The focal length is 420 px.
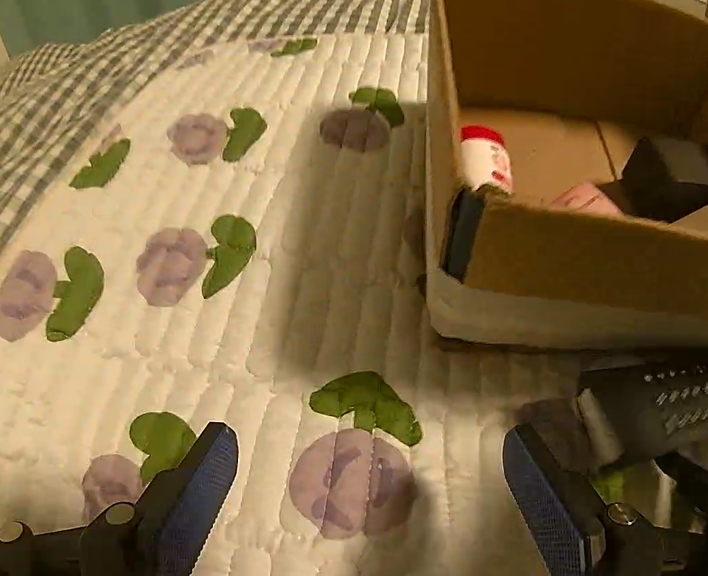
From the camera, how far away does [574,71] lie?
22.0 centimetres

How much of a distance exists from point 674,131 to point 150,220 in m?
0.36

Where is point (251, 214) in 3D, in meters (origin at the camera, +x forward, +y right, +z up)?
(0.215, -0.054, 0.039)

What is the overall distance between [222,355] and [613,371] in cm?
16.1

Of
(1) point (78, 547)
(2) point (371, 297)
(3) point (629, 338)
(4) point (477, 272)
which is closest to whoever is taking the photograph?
(1) point (78, 547)

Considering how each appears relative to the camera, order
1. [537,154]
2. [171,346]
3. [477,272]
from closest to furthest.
[477,272] → [171,346] → [537,154]

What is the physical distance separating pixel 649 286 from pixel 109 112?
33.0cm

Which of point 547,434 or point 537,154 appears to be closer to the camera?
point 547,434

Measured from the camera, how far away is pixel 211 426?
10.6 cm

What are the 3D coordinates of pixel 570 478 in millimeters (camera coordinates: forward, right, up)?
(79, 49, -43)

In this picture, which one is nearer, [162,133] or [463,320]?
[463,320]

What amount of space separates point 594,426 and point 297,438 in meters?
0.11

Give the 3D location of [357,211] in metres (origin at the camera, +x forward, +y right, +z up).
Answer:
(0.218, 0.002, 0.040)

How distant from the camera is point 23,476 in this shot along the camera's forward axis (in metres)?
0.12

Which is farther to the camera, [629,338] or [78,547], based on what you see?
[629,338]

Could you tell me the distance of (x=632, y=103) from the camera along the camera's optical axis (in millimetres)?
227

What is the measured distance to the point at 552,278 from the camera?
11.5cm

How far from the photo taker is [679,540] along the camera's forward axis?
0.185 feet

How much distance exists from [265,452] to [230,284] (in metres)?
0.08

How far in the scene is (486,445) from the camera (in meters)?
0.15

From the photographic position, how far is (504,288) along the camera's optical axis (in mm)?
124

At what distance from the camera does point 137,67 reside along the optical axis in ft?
1.02

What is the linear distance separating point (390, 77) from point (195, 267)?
0.647ft
